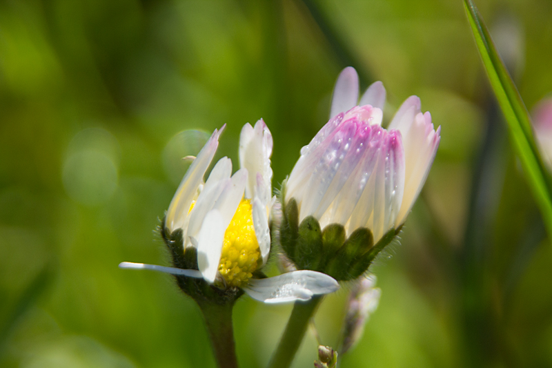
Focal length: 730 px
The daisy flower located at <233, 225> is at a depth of 5.3 cm.
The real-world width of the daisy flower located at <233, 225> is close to 1.1 cm.
